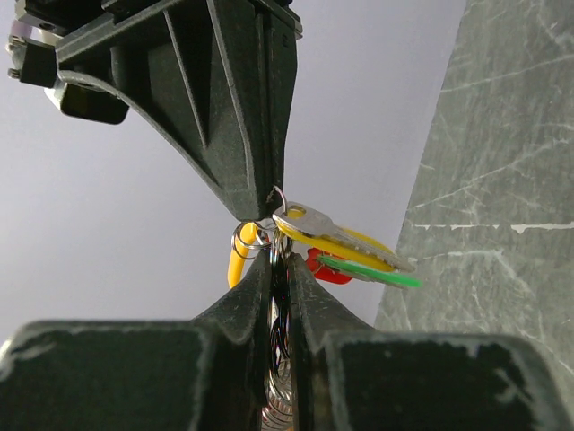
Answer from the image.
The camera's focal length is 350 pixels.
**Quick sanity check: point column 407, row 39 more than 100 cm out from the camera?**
No

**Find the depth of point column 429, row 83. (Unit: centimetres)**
About 69.7 cm

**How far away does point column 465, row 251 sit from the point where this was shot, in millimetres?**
About 463 mm

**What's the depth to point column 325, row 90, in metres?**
About 0.668 m

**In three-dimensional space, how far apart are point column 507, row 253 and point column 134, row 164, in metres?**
About 0.573 m

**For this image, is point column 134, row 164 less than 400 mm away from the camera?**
No

